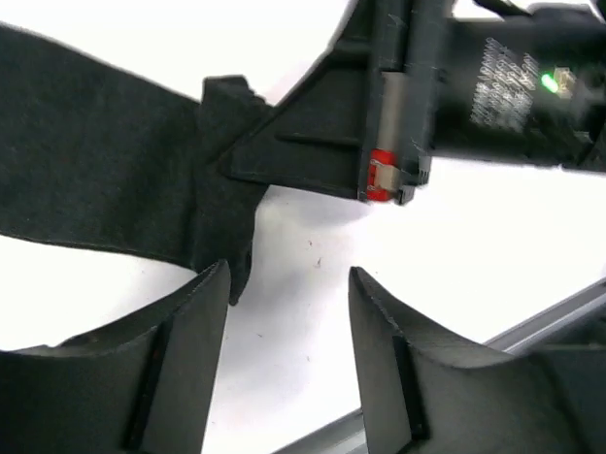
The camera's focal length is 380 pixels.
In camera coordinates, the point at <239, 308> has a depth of 23 centimetres.
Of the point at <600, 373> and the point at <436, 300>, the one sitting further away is the point at <436, 300>.
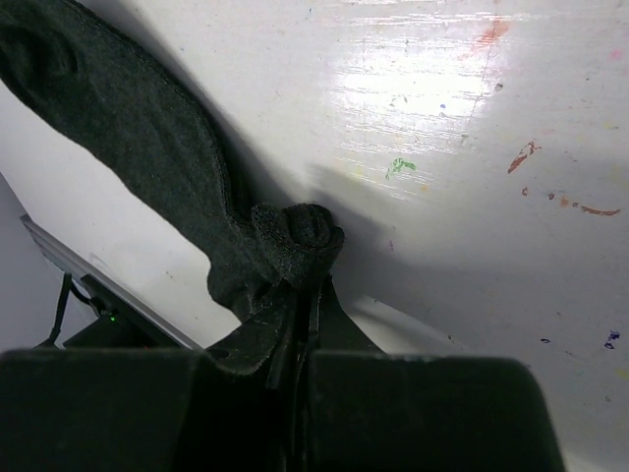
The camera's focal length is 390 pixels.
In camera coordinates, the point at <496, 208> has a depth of 10 centimetres.
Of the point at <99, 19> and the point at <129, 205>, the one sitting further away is the point at <129, 205>.
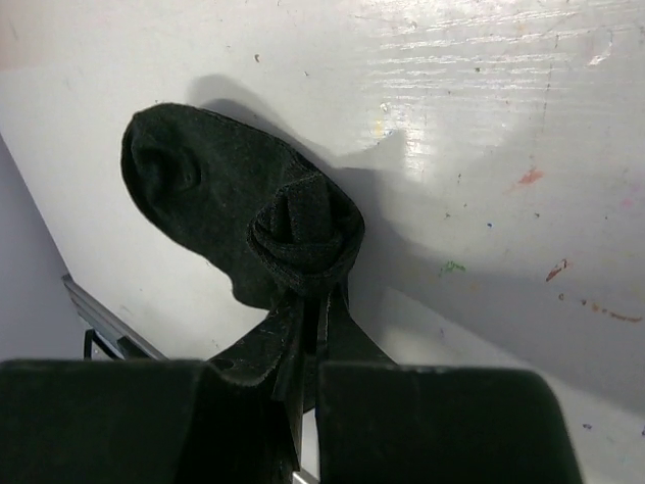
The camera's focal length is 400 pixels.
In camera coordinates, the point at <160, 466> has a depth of 3 centimetres.
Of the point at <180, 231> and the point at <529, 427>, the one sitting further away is the point at <180, 231>.
